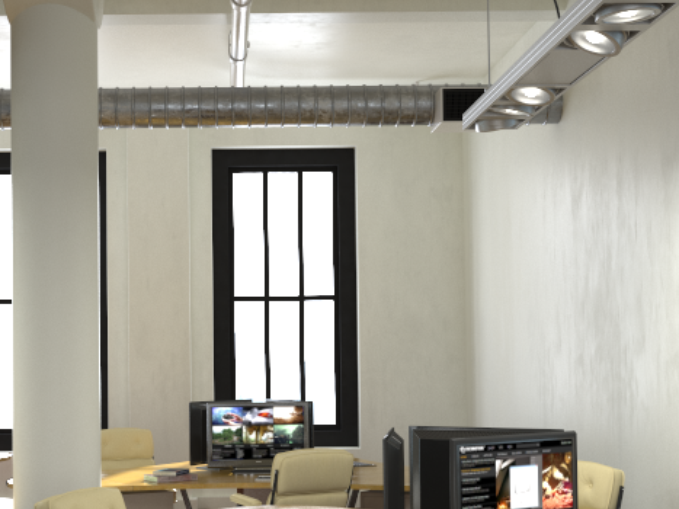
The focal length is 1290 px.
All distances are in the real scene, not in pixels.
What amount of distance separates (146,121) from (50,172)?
2.72 metres

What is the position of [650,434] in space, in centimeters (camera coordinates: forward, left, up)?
(822, -193, -113)

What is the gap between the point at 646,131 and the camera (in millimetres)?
8337

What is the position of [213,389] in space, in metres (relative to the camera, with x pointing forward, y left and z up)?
(13.93, 1.38, -1.47)

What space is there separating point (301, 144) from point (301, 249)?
1167mm

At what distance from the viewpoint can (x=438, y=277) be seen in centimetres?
1426

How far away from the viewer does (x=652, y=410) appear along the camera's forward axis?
8202mm

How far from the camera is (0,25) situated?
1010 cm

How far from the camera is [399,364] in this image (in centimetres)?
1415

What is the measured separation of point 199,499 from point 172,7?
5947 mm

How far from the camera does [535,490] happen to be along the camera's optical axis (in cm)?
579

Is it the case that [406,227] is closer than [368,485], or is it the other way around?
[368,485]

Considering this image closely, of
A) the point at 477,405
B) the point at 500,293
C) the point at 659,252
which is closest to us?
the point at 659,252

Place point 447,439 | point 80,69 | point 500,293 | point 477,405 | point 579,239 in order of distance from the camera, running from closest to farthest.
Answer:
point 447,439, point 80,69, point 579,239, point 500,293, point 477,405

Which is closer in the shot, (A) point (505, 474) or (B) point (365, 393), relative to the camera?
(A) point (505, 474)

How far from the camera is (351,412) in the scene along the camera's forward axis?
46.7ft

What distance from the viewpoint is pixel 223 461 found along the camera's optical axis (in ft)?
32.7

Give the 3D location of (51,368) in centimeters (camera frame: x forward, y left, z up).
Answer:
(729, 166, -66)

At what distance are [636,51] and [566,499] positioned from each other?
3.67 metres

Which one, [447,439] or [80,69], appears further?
[80,69]

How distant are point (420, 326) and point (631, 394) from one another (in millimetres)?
5698

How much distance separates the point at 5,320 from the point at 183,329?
24.2ft

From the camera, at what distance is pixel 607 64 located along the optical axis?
30.1 feet
